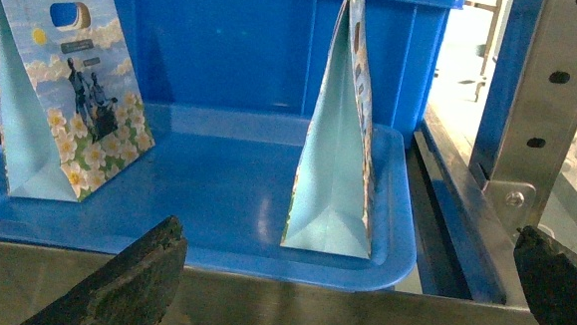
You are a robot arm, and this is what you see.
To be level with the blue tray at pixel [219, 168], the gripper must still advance 23.0 cm.
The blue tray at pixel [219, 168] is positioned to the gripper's left.
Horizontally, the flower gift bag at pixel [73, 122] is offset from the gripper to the left.
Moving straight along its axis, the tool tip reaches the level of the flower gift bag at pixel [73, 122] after 18.7 cm.
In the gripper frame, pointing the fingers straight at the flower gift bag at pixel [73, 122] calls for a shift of 19.4 cm to the left and 6.9 cm down.
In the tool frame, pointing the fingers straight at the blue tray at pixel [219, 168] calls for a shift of 10.1 cm to the left and 14.0 cm down.
